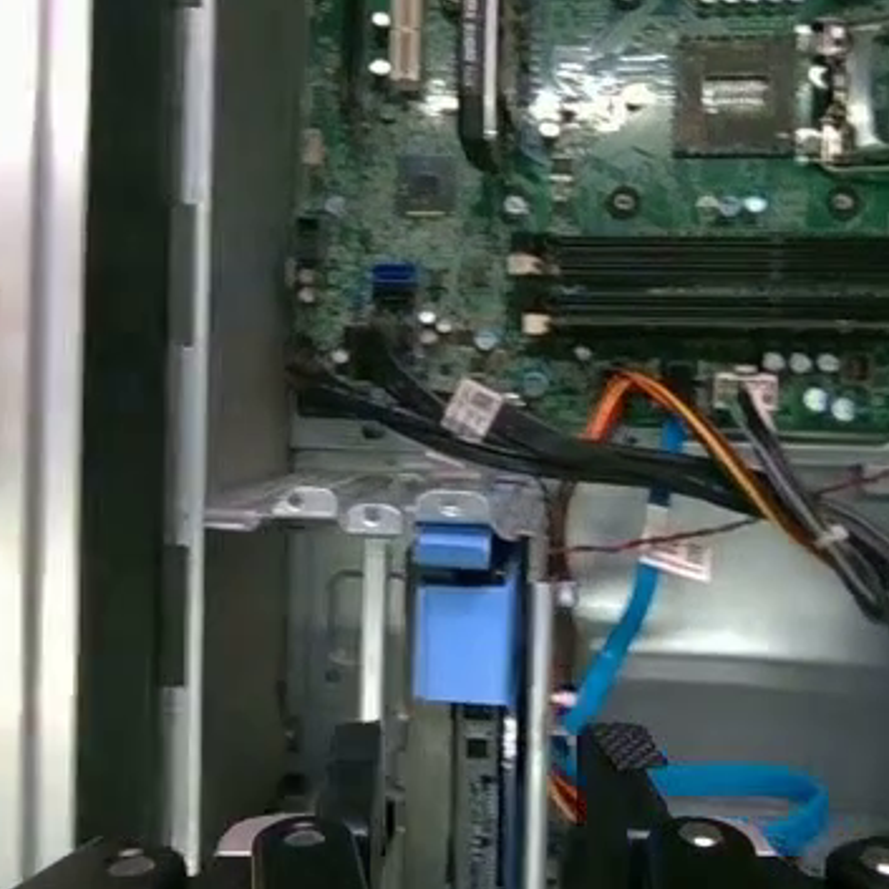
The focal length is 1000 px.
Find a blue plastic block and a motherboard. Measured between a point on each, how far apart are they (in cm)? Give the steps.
Blue plastic block: pixel (462, 623), depth ≈ 22.6 cm
Motherboard: pixel (673, 84), depth ≈ 35.7 cm
Gap in the image plane ≈ 18.1 cm
Depth gap = 35.7 − 22.6 = 13.1 cm
Distance = √(gap in the image plane² + depth gap²) = √(18.1² + 13.1²) = 22.3 cm
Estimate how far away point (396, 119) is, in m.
0.37
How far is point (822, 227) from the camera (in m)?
0.35
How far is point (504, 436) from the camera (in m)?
0.30
